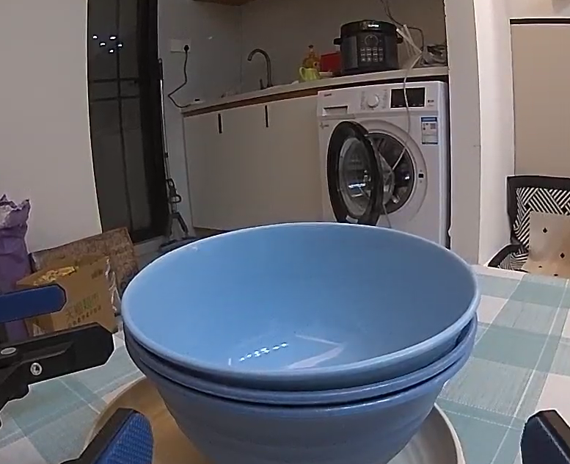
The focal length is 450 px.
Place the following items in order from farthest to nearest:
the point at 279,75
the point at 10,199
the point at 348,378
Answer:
the point at 279,75, the point at 10,199, the point at 348,378

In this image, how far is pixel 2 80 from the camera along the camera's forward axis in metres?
1.50

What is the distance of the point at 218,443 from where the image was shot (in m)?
0.16

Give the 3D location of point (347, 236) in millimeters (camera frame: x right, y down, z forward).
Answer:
(39, 2, 281)

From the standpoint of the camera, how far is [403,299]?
0.822ft

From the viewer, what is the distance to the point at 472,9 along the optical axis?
1.50 metres

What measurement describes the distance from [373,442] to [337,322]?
0.392ft

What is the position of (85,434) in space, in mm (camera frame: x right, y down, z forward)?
(-154, 144, 288)

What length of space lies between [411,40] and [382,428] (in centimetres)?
212.3

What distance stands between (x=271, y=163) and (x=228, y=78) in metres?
1.04

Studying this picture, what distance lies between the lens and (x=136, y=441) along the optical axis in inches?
3.89

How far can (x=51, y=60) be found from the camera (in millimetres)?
1645

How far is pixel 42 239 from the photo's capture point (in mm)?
1723

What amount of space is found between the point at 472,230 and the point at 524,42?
1032 millimetres

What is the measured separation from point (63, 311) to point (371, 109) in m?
1.43

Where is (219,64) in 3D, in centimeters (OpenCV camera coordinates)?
(-48.5, -120.0, 305.2)

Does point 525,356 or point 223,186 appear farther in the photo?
point 223,186

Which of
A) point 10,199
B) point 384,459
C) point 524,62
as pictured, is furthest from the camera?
point 524,62

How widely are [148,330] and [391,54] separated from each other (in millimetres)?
2020

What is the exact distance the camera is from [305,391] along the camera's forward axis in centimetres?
13.5

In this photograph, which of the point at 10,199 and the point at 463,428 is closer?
the point at 463,428

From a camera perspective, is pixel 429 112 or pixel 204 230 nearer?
pixel 429 112

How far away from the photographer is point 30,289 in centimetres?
25.8
